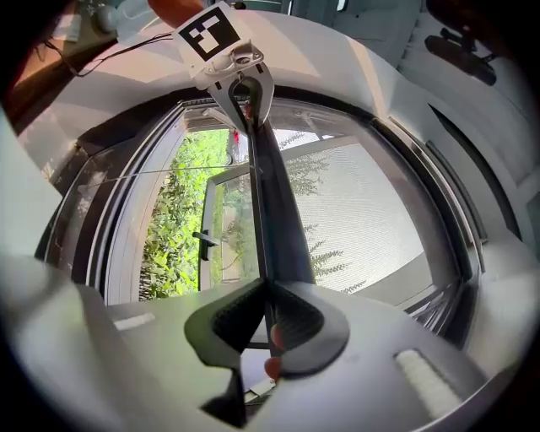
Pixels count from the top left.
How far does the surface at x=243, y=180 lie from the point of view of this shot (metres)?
Roughly 0.575 metres.
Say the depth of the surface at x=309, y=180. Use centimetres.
Roughly 47.2 centimetres.
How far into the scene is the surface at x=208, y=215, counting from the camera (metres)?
Roughly 0.515 metres.
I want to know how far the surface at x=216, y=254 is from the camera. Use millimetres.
Roughly 455 millimetres.
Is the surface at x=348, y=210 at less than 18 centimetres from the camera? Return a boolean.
False
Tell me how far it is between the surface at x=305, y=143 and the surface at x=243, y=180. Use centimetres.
Roughly 32.6 centimetres.
